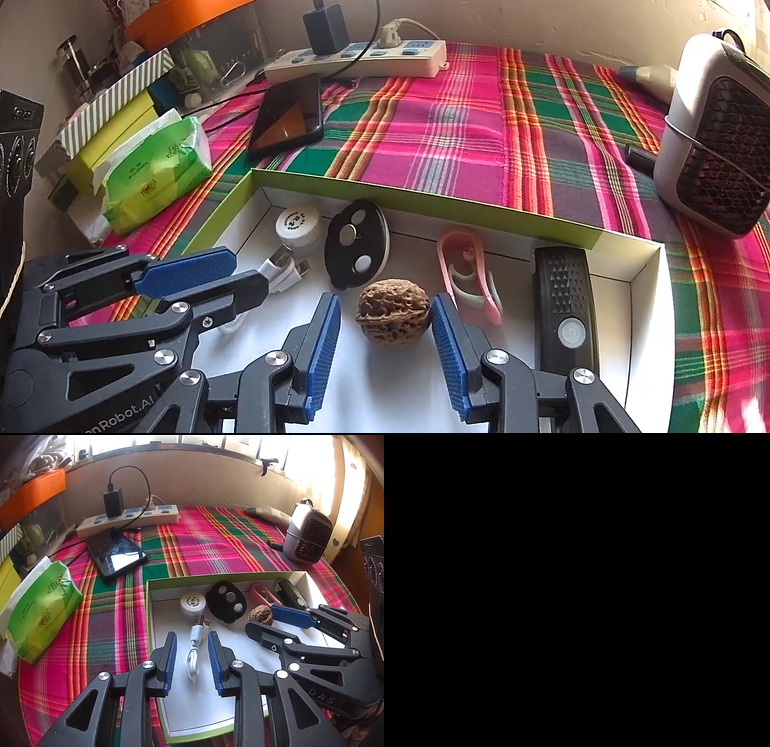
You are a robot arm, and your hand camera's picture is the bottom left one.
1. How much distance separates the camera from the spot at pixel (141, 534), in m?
0.268
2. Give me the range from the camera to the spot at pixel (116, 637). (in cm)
14.2
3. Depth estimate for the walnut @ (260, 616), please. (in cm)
14.5
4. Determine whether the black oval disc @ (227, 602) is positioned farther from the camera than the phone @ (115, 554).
No.
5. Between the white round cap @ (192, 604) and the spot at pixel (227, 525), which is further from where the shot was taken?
spot at pixel (227, 525)
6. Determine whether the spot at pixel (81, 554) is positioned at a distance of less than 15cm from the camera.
No.
